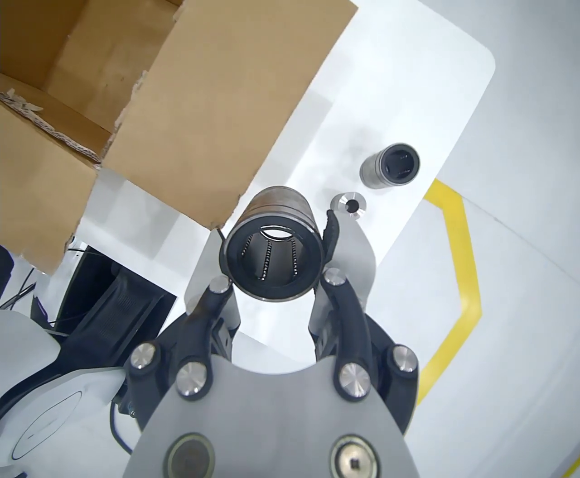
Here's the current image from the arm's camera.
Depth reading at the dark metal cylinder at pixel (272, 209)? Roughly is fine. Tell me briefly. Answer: Around 99 millimeters.
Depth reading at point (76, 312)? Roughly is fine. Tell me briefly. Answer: Around 635 millimeters.
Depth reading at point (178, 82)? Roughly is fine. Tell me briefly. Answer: Around 170 millimeters.
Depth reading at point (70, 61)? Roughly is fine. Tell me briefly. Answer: Around 307 millimeters.
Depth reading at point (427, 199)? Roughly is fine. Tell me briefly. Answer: Around 921 millimeters.
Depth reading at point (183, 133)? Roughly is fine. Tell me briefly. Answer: Around 177 millimeters.
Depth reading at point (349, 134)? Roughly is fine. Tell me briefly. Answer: 322 millimeters from the camera.
